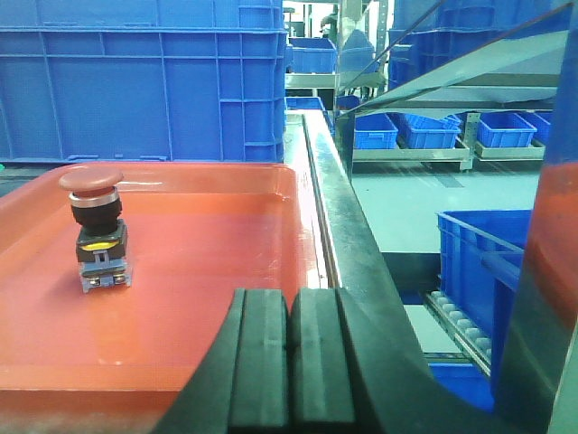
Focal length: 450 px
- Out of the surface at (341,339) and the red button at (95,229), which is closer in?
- the surface at (341,339)
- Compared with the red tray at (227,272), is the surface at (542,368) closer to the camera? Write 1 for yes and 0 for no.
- 1
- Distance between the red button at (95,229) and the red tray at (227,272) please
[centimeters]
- about 9.3 centimeters
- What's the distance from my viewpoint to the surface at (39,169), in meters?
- about 0.560 meters
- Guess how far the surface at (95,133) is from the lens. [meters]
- about 0.555 meters
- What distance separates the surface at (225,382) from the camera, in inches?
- about 3.0 inches
